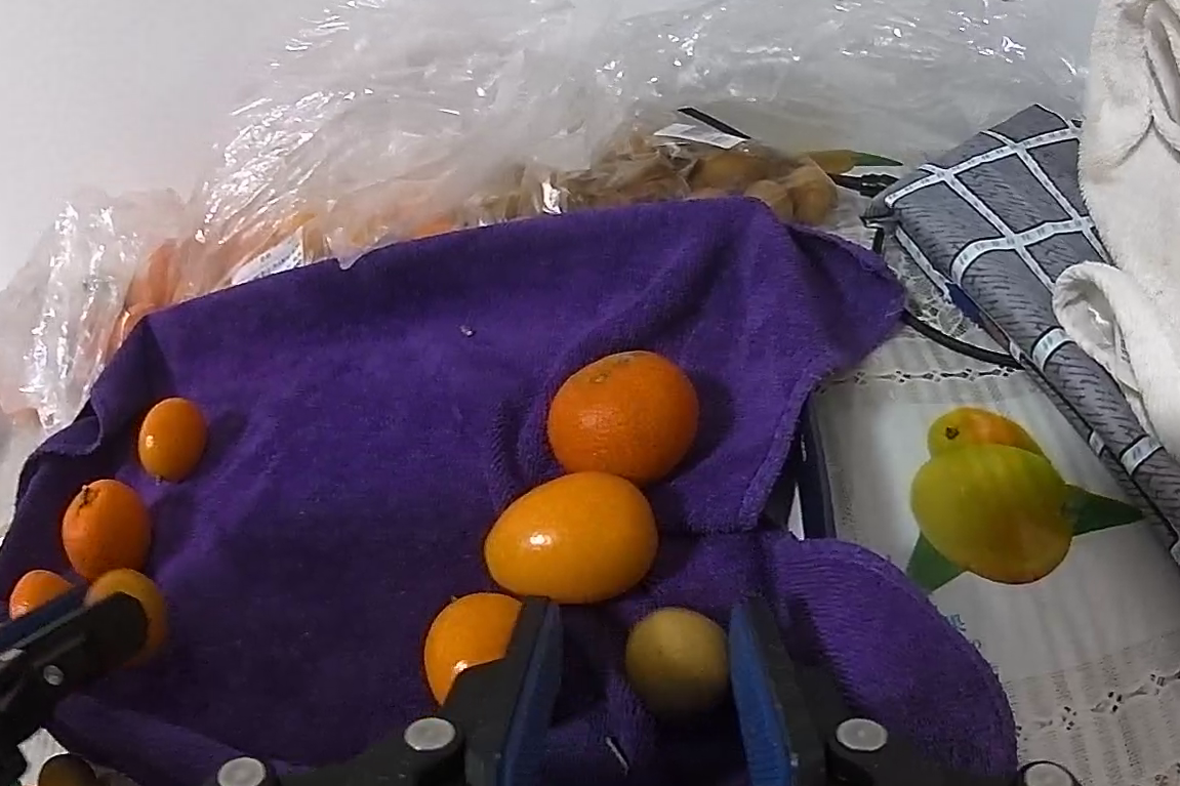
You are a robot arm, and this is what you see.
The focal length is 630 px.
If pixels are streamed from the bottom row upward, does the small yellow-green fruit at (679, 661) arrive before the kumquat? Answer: Yes
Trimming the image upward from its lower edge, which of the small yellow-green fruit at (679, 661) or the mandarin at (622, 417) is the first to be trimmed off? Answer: The small yellow-green fruit
